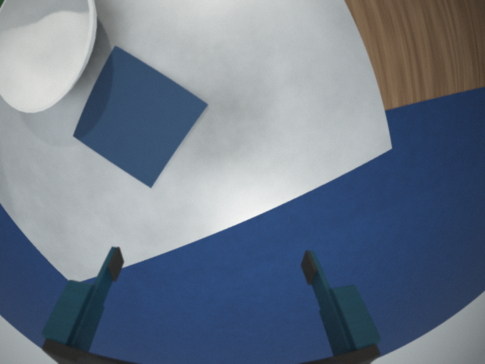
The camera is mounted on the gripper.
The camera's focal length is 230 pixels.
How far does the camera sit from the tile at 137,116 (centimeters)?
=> 16.0 cm
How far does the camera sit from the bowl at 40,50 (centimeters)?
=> 11.9 cm
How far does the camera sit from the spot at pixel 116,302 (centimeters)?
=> 135.3 cm
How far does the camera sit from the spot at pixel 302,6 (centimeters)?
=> 13.4 cm
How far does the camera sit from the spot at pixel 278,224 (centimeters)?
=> 108.8 cm
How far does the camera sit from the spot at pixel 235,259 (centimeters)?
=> 117.5 cm
